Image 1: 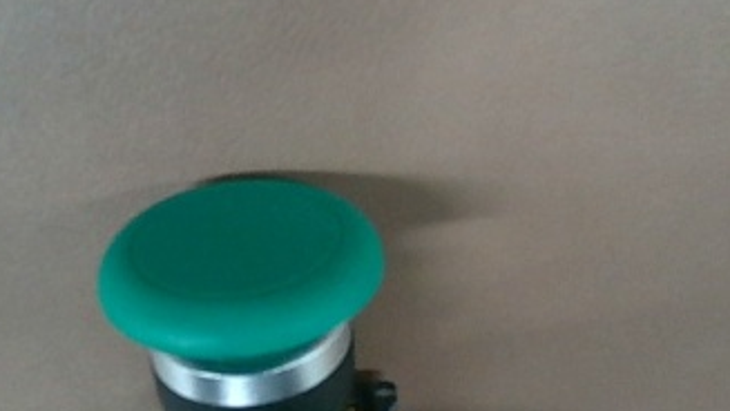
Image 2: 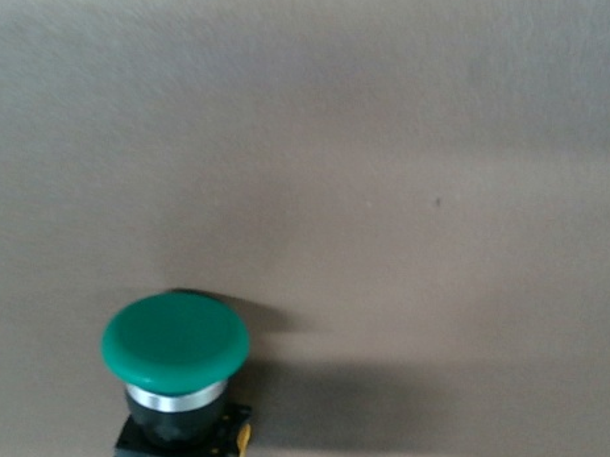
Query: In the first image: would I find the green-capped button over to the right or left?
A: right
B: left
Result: B
